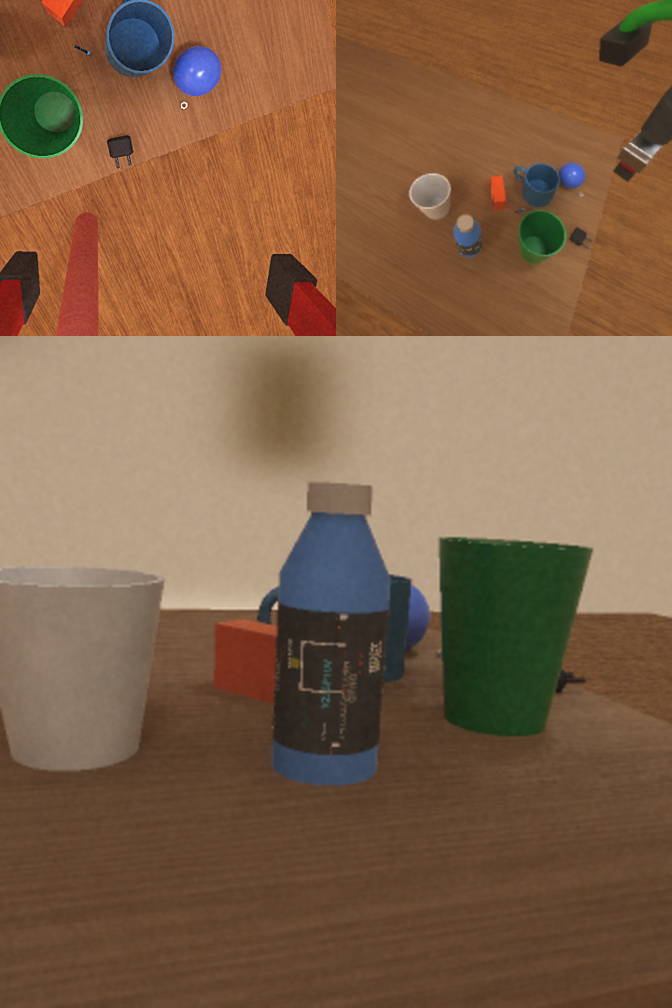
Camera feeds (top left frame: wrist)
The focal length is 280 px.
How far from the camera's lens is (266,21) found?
0.445m

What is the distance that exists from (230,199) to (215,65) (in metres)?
0.916

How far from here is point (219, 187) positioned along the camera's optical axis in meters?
1.207

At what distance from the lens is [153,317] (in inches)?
50.89

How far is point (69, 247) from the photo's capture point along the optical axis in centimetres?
111.3

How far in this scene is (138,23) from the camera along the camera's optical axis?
0.396 meters

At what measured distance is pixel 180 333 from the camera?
1350 mm

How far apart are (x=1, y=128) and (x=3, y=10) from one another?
18.3 cm

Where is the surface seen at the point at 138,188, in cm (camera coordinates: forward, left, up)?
(112.2, 11.9, -8.0)

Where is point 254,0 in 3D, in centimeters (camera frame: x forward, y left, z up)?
(43.3, -12.5, 24.6)

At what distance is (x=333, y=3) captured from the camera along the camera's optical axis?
112.8cm

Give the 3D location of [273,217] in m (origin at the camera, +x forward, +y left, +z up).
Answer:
(1.307, -0.461, -0.217)

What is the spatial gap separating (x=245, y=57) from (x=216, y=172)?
76.2cm

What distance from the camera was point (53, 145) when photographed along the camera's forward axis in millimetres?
339

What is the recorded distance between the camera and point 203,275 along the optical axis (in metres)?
1.298

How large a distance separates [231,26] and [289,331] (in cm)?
157.7
